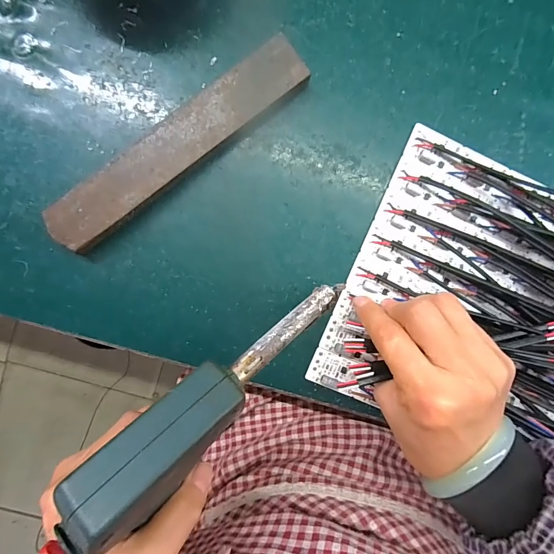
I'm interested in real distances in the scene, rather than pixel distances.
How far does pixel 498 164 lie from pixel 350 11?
0.508 ft

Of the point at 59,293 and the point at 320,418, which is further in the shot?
the point at 320,418

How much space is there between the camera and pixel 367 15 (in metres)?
0.252

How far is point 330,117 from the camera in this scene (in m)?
0.255

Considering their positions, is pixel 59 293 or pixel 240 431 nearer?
pixel 59 293

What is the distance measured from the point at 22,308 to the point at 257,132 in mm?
208

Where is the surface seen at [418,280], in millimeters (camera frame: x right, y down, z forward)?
(106, 3, 264)

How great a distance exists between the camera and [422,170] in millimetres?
258

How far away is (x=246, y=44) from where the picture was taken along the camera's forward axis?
0.249 metres

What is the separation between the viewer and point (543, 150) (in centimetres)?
26.7

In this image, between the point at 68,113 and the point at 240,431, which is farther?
the point at 240,431

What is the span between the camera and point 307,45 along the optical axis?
250 mm

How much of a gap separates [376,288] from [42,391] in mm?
1159

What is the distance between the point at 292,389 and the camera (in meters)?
0.266

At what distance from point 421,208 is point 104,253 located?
231 millimetres

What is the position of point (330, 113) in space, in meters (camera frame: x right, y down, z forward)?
(0.038, -0.118, 0.254)

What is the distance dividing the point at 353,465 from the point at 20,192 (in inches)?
13.21

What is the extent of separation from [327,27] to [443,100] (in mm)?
99

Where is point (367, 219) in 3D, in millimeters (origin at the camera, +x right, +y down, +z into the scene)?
(66, -42, 258)

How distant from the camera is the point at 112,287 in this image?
25.0 centimetres

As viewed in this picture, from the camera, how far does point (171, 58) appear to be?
24.5cm
